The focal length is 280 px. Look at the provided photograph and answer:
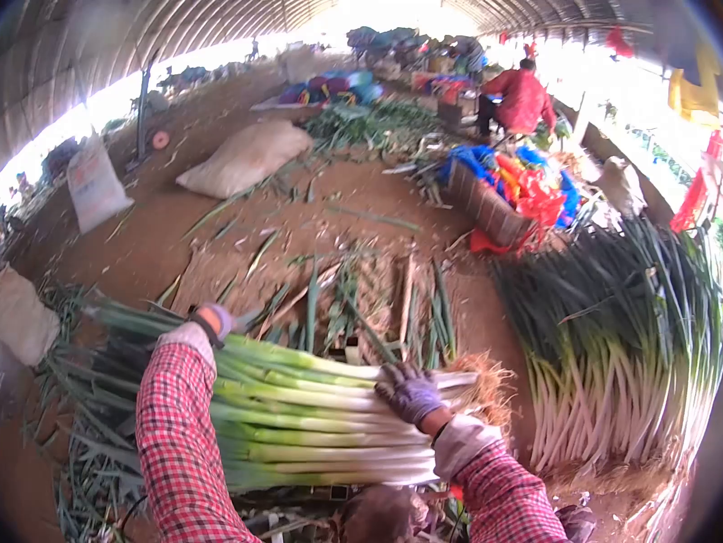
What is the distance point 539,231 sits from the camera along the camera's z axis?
114.4 cm

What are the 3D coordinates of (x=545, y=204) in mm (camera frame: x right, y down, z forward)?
(873, -313, 1079)

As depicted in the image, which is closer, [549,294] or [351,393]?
[351,393]

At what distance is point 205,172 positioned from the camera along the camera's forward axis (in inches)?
78.37

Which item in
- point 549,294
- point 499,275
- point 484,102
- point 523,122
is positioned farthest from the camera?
point 484,102

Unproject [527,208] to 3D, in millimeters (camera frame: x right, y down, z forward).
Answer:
(765, -288, 1090)

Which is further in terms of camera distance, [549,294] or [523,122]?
[523,122]

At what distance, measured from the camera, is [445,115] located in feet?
7.182

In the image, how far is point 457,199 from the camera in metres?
1.517

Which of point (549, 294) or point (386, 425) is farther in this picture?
point (549, 294)

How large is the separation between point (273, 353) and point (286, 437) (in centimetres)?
16.7

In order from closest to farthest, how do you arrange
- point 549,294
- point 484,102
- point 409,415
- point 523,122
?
point 409,415, point 549,294, point 523,122, point 484,102

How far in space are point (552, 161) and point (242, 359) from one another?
2435 millimetres

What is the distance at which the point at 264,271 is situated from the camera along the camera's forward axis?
120.8cm

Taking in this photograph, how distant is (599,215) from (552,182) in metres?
0.424

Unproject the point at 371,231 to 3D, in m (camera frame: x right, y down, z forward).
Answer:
(0.050, -0.200, 1.375)

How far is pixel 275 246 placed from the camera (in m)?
1.325

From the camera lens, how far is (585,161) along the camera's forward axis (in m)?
1.899

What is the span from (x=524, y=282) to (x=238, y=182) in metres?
1.866

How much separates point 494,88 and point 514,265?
1851 millimetres

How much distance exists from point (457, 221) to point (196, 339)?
136.6 cm

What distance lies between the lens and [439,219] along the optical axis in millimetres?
1444

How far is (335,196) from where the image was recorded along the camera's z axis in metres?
1.581
